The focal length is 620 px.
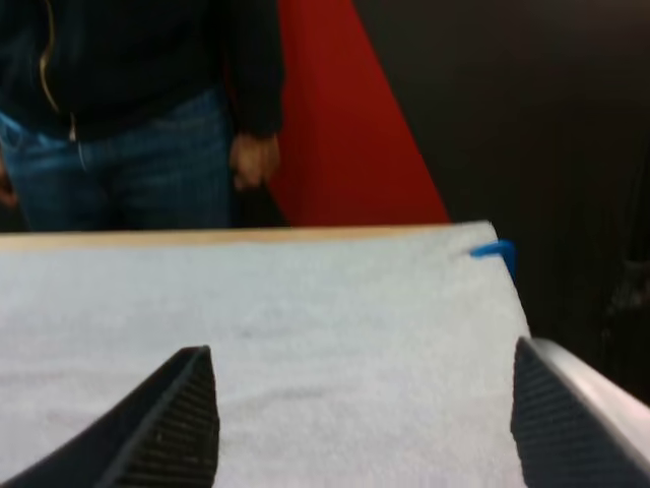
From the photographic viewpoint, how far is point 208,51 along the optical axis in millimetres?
879

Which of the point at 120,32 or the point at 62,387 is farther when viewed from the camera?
the point at 120,32

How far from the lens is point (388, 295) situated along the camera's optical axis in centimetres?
70.5

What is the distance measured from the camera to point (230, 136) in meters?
0.957

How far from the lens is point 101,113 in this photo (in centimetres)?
83.4

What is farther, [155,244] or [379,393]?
[155,244]

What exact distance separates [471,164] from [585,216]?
24.5 cm

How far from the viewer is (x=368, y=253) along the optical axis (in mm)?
783

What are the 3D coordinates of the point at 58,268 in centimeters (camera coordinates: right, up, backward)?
(-35.4, -2.0, -80.5)

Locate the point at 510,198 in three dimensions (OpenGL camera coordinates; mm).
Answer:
(328, 101, -1146)

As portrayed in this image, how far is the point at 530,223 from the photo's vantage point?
1175 millimetres

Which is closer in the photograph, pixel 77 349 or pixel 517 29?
pixel 77 349

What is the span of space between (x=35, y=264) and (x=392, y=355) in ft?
1.643

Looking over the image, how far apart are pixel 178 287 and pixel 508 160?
0.645 m

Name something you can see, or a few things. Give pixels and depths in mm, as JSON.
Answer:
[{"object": "legs", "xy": [131, 141], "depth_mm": 866}]

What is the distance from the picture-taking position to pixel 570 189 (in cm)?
112.8

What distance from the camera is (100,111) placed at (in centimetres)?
83.1

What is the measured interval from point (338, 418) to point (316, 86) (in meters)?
0.638
